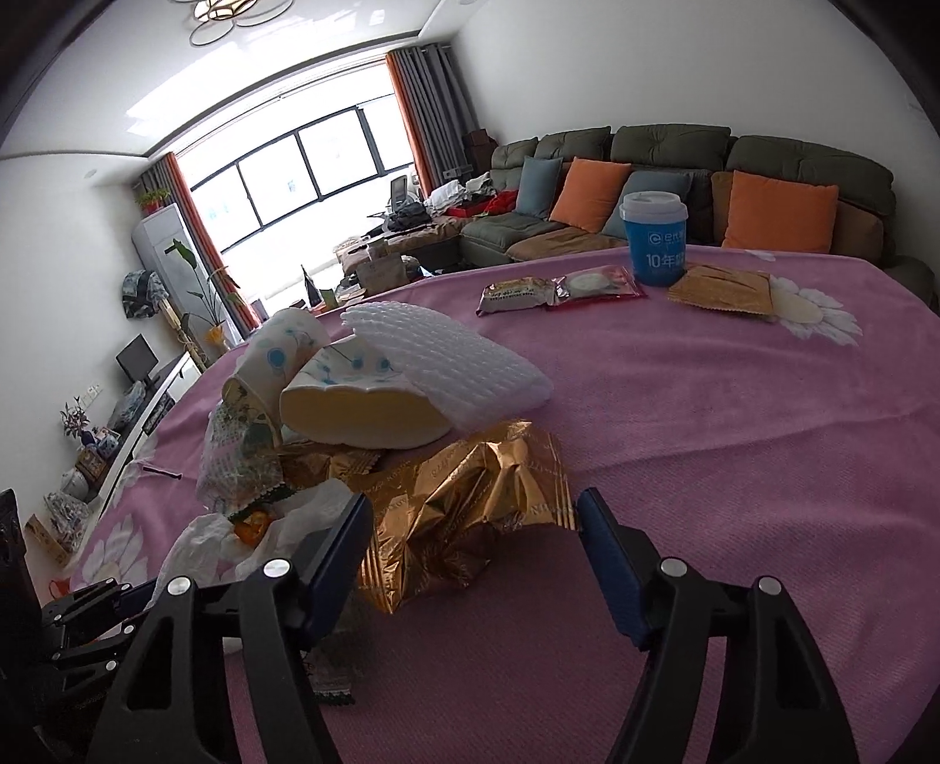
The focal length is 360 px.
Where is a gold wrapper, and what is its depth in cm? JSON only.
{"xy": [442, 510], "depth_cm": 11.2}
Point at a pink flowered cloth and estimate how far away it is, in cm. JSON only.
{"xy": [758, 446], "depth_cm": 12.8}
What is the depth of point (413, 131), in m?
2.678
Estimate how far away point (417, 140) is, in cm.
275.4
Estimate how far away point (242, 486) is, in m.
0.149
